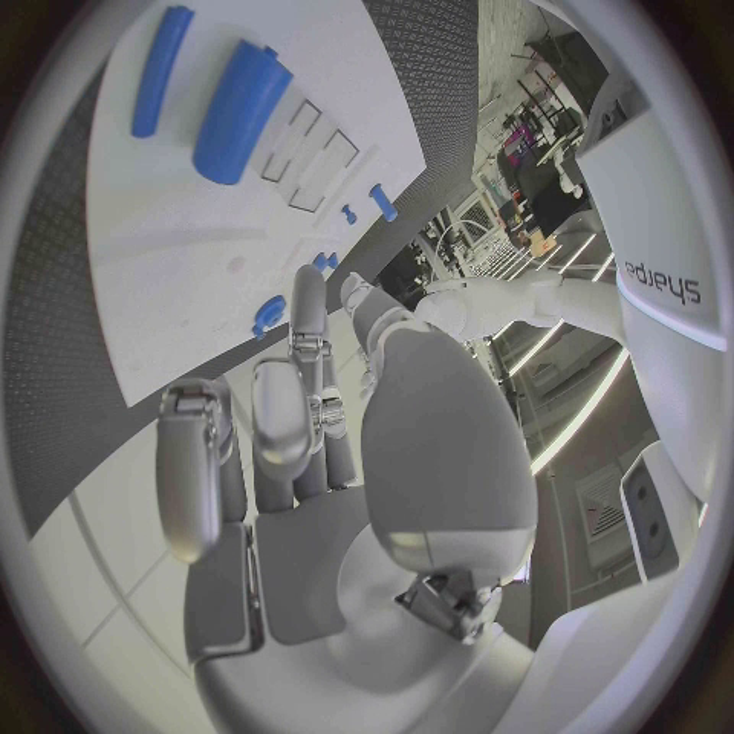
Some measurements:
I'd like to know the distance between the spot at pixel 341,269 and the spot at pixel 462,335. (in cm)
28.7 cm
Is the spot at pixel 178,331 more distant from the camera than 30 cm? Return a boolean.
False
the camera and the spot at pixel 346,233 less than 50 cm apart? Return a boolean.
True
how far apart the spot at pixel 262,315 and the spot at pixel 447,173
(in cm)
44.2 cm
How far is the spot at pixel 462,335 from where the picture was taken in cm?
38.0 cm
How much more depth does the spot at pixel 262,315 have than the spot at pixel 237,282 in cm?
9.9 cm
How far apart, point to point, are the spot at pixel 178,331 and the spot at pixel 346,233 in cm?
26.2 cm
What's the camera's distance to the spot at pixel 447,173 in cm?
34.6 cm
